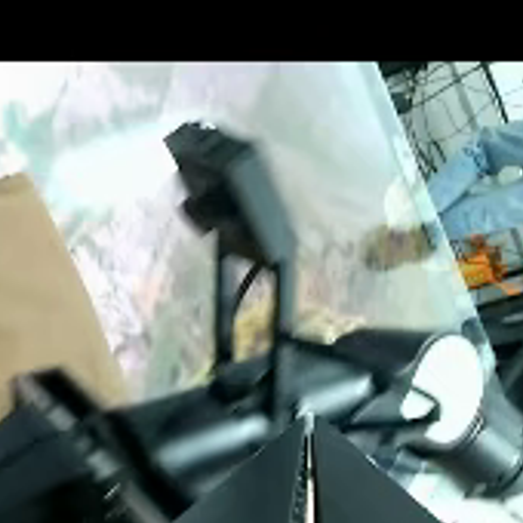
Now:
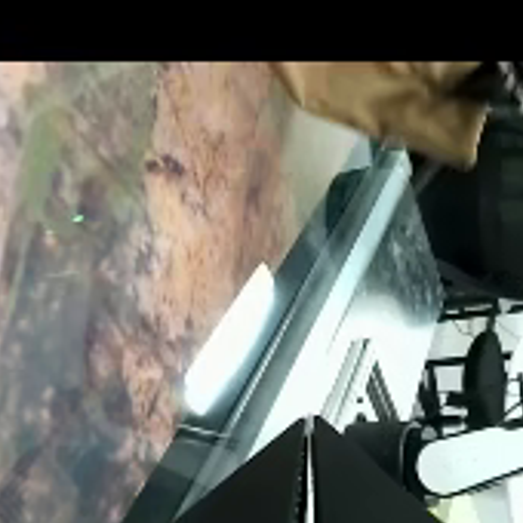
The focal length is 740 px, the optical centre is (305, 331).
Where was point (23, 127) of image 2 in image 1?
[154, 337]
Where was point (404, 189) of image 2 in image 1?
[489, 381]
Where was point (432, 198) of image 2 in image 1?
out of view
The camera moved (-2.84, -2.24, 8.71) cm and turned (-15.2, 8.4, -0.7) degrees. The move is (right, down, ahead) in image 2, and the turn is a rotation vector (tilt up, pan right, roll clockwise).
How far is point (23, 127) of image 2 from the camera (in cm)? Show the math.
Match in image 1: (154, 337)
Lens distortion: small
Corrected for the turn = (154, 337) rotated by (15.2, -8.4, 0.7) degrees = (30, 129)
Parallax in x = 30 - 23 = 7 px, too small to triangulate
Depth by eye ≈ 44.2 cm
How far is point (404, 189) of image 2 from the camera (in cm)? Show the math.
Match in image 1: (489, 381)
Lens distortion: small
Corrected for the turn = (489, 381) rotated by (15.2, -8.4, 0.7) degrees = (379, 185)
Parallax in x = 379 - 404 = -25 px
Pixels from centre = 379 - 305 = 74 px
Depth = (focal length · move right - pixels from centre · move ahead) / parallax = (740 · (-2.84) - 74 · 8.71) / (-25) = (-2101.6 - 644.54) / (-25) = -2746.14 / (-25) = 109.8 cm
